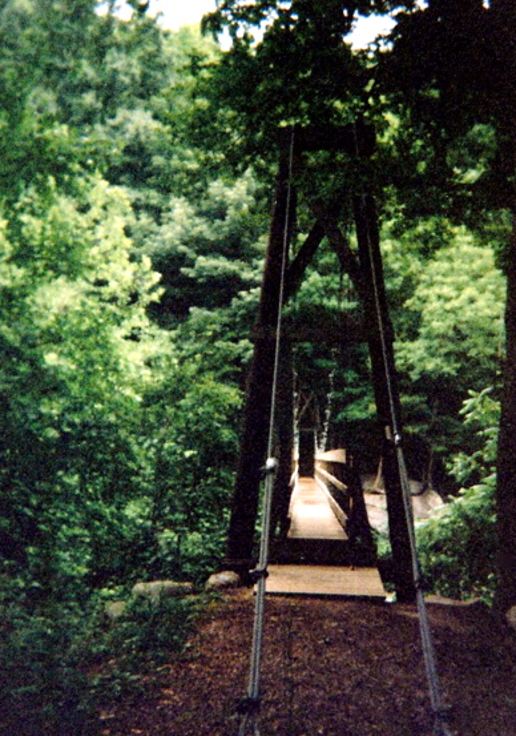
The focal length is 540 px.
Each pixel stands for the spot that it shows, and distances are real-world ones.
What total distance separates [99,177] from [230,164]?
1.67 m

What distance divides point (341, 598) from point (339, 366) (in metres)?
14.8

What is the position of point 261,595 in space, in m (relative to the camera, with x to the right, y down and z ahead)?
(0.02, 1.02, 2.39)

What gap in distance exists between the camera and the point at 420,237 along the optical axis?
7.92 m

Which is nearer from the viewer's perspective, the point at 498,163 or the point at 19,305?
the point at 19,305

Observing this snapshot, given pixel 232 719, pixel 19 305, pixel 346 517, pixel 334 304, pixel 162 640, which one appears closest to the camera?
pixel 232 719

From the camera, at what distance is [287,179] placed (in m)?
5.82

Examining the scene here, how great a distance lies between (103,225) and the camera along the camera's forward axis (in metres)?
8.45

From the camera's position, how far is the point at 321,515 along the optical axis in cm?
1012

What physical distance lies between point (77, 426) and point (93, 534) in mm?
1109

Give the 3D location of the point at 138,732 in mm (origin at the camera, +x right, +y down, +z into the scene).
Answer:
(-617, 1890, 2756)

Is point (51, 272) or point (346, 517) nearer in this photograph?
point (51, 272)

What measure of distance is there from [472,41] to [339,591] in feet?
16.3

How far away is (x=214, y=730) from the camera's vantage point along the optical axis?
2775 millimetres

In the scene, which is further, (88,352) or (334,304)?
(334,304)

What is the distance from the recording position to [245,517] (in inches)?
226

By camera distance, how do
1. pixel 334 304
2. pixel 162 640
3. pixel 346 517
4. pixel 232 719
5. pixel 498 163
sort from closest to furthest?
pixel 232 719, pixel 162 640, pixel 498 163, pixel 346 517, pixel 334 304

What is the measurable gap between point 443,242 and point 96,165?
4969 mm

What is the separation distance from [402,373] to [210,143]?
13735mm

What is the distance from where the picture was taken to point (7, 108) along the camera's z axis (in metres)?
4.57

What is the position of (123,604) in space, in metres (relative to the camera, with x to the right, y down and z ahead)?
(-1.15, 2.02, 4.56)

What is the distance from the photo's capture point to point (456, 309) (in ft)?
43.0

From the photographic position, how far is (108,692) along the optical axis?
3102mm
